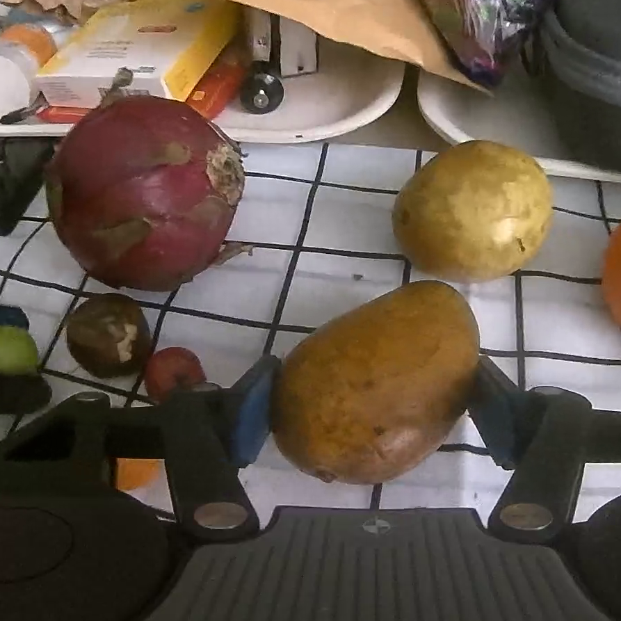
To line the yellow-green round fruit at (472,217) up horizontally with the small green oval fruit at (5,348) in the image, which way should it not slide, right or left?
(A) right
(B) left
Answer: A
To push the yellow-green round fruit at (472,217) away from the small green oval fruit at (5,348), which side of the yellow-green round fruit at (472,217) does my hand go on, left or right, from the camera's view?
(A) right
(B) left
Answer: B
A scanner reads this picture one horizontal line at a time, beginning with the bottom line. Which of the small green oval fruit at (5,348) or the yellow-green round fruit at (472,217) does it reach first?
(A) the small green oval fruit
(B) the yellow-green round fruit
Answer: A
